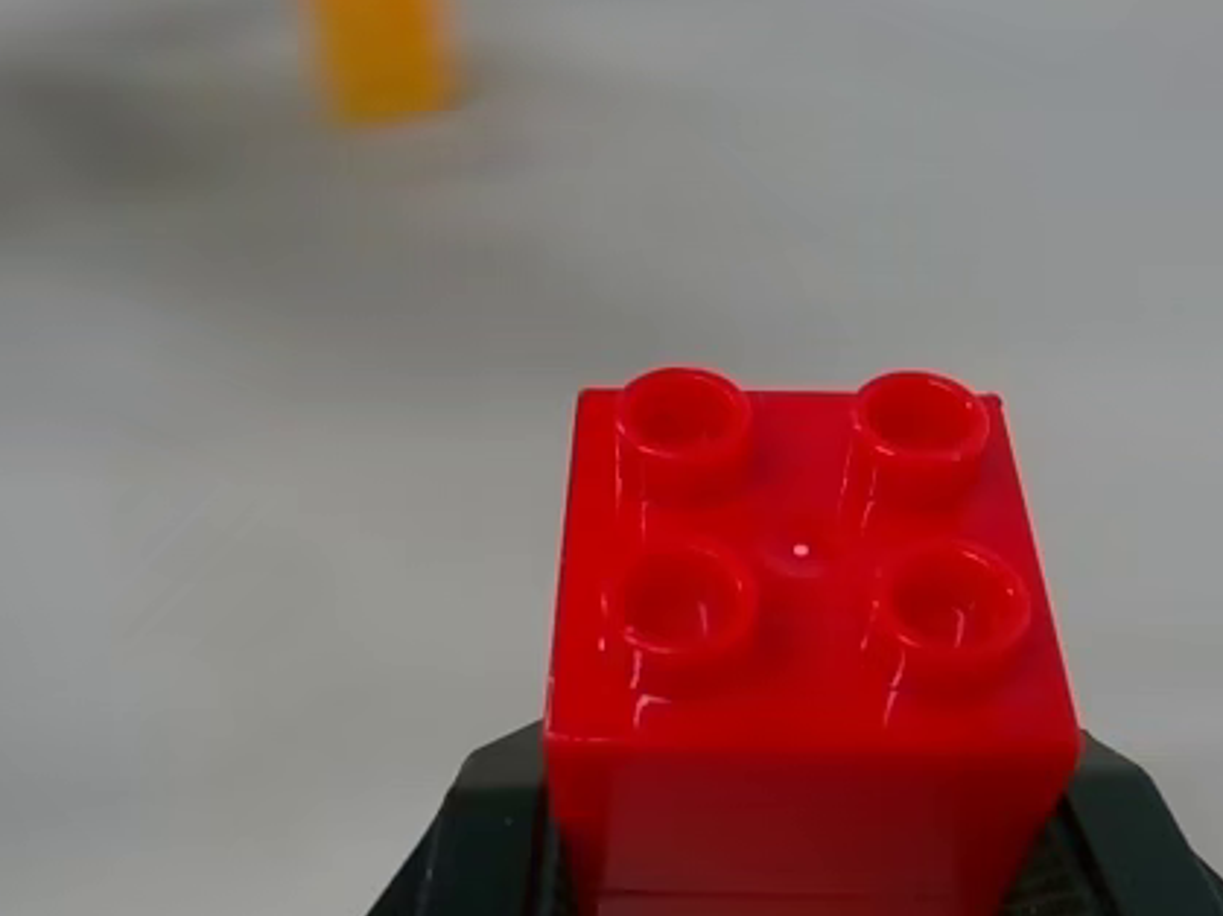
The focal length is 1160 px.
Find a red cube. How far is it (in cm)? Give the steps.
Location: (809, 733)
Edge pixels: (553, 678), (1067, 685)
Span in the image = sqrt((1067 - 553)^2 + (685 - 678)^2) = 514 px
Real span: about 3.1 cm
Depth = focal length * real span / span in the image = 1160 * 3.1 / 514 = 7.0 cm
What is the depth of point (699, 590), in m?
0.07
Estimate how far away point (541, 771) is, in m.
0.08
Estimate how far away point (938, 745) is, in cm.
6.8
